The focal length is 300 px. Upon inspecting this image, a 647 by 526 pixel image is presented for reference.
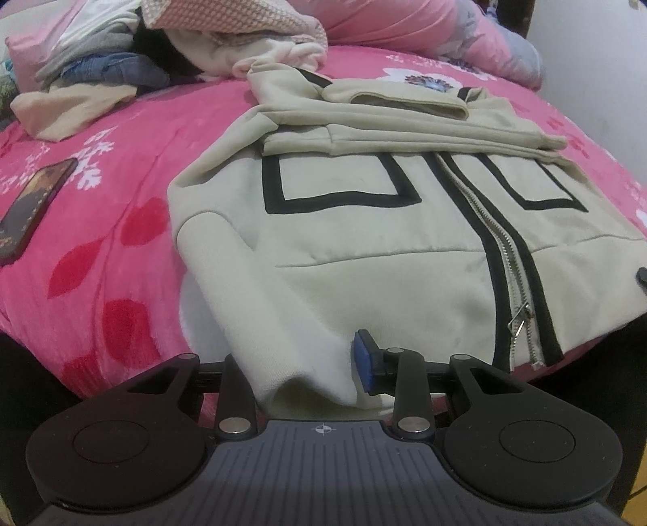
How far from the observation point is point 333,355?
126 millimetres

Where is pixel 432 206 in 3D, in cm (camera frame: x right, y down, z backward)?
(7.9, -4.3, -20.8)

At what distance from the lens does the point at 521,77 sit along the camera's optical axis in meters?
0.745

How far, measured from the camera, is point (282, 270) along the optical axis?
162mm

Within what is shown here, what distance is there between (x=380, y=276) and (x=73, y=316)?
195 mm

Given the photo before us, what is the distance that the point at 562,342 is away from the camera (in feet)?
0.528

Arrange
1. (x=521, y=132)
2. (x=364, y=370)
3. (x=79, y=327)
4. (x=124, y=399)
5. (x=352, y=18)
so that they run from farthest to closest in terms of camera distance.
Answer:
(x=352, y=18) → (x=521, y=132) → (x=79, y=327) → (x=364, y=370) → (x=124, y=399)

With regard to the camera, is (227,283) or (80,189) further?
(80,189)

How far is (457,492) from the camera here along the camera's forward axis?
0.129ft

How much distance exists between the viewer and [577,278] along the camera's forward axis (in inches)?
6.82

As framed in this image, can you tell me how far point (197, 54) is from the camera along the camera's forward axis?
0.404 metres

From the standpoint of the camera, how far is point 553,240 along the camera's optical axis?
0.193 meters

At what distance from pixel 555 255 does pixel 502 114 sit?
0.961 feet

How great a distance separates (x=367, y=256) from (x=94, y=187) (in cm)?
25.0

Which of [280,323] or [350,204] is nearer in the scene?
[280,323]

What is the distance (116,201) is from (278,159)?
0.143 metres

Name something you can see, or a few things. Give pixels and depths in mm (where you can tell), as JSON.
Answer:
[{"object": "zip-up jacket", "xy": [364, 227], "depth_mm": 187}, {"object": "phone", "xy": [32, 211]}, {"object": "pink floral blanket", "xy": [101, 251], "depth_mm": 169}]

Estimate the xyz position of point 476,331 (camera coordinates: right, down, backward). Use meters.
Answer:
(0.089, 0.038, -0.159)
